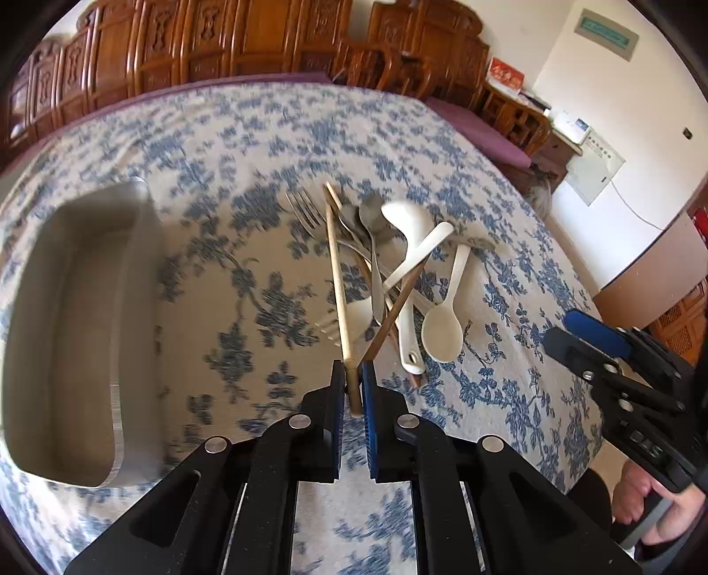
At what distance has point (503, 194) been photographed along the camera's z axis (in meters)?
0.37

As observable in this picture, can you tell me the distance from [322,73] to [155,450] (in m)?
1.30

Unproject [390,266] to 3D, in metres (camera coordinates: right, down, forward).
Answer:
(0.031, -0.029, 0.224)

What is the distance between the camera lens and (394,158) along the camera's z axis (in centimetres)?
33.1

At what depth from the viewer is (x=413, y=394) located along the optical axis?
171 millimetres

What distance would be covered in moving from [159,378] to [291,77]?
3.792ft

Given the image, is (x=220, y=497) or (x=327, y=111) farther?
(x=327, y=111)

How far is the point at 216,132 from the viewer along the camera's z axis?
0.29m

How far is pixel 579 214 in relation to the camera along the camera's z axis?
46.55 inches

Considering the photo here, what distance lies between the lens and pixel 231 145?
27.4 centimetres

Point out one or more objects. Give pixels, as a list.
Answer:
- tray (67, 336)
- pale chopstick (337, 283)

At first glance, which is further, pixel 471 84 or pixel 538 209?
pixel 538 209

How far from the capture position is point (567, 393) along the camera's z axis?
0.20 metres

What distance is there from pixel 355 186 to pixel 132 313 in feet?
0.79

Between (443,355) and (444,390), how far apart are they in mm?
32

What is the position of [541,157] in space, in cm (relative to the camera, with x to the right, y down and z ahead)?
(101.9, -78.0, 106.0)

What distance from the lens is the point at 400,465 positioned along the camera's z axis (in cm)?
6.6
